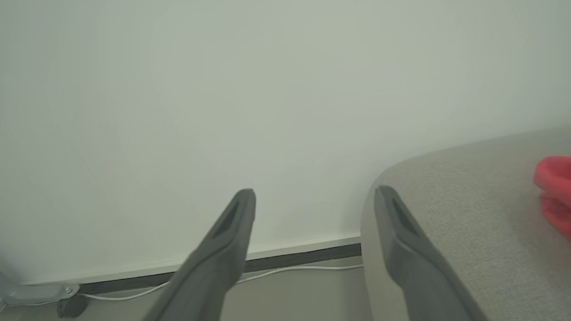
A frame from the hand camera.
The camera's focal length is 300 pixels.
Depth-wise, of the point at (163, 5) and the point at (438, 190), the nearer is the point at (438, 190).
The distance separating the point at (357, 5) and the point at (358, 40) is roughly 53 millimeters.
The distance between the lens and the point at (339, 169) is 632 millimeters.
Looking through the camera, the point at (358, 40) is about 499 millimeters away.
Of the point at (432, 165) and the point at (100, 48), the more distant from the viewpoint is the point at (100, 48).
